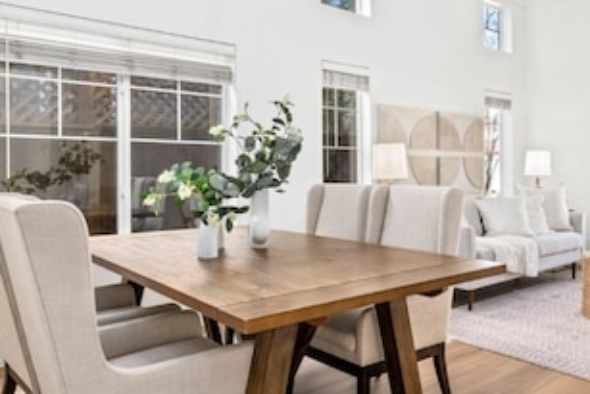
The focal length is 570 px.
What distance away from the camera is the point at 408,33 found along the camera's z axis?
546 cm

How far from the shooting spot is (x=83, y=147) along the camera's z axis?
13.0 ft

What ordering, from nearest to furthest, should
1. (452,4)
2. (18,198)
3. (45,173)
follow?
(18,198)
(45,173)
(452,4)

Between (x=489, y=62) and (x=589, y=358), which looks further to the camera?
(x=489, y=62)

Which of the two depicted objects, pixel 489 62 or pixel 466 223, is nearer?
pixel 466 223

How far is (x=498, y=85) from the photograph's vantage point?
633 cm

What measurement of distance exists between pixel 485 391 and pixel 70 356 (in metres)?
2.02

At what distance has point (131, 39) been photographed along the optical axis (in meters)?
4.00

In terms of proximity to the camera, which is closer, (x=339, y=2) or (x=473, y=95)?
(x=339, y=2)

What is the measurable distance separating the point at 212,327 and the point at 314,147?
2312mm

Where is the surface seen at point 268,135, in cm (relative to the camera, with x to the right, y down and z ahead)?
(-10, -27, 249)

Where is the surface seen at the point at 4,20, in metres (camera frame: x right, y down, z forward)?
(-1.63, -1.03, 3.60)

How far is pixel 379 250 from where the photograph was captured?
99.6 inches

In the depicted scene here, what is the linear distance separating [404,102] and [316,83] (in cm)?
107

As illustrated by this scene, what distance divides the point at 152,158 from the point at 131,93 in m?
0.47

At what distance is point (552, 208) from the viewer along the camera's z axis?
5.48 m

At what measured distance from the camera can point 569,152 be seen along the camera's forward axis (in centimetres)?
617

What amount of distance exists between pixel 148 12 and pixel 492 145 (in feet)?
13.7

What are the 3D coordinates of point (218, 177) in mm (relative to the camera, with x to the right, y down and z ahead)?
(-295, -83, 2416)

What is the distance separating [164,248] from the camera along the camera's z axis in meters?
2.73

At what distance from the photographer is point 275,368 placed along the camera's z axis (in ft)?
5.89

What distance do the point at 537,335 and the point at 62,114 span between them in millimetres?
3363

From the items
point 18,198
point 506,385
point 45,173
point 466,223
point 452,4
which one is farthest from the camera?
point 452,4
